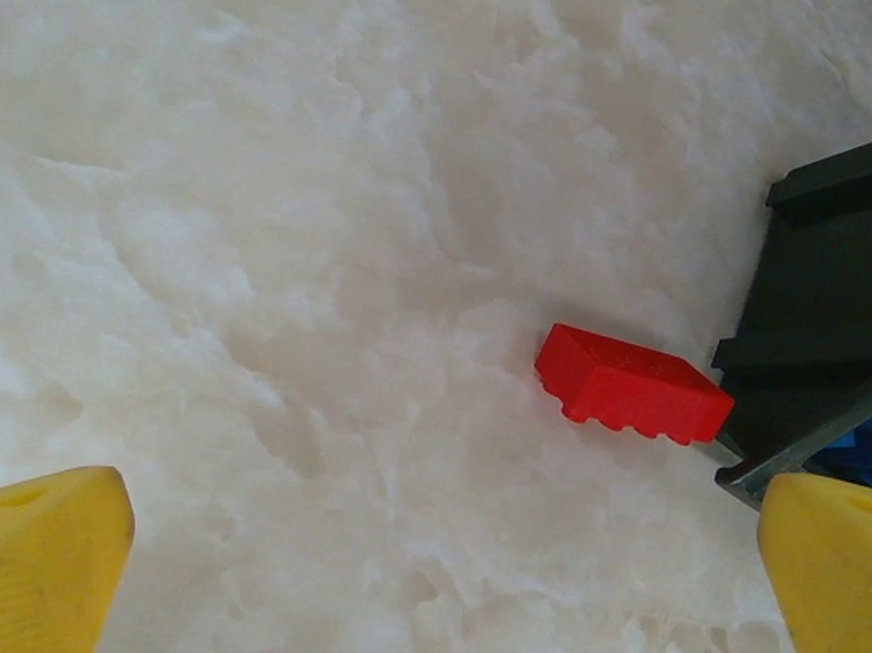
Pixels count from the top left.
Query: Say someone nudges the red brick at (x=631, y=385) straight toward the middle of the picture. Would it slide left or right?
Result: left
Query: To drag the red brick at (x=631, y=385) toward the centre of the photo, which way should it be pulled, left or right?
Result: left
